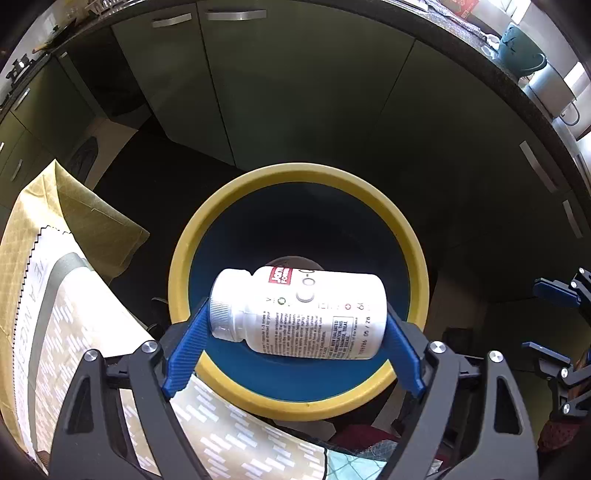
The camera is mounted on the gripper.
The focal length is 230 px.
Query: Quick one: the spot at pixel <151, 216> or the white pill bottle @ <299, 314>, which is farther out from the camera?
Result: the spot at pixel <151, 216>
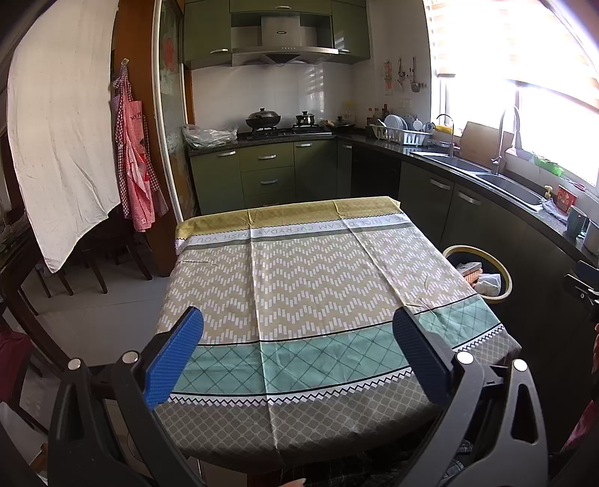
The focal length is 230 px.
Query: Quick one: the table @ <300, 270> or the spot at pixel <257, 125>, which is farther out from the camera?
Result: the spot at pixel <257, 125>
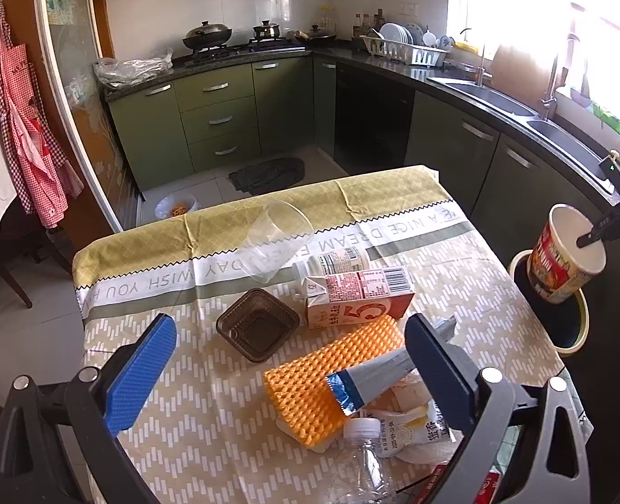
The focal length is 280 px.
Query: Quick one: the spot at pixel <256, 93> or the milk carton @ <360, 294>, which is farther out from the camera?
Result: the spot at pixel <256, 93>
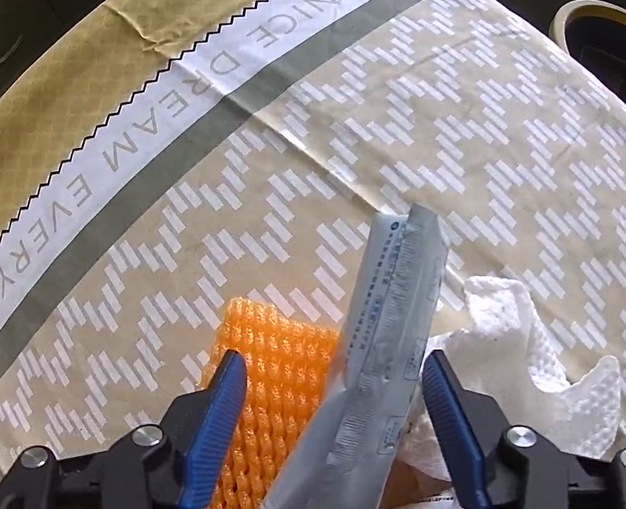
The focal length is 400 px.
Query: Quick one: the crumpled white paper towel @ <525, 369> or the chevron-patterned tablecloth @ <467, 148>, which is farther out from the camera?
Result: the chevron-patterned tablecloth
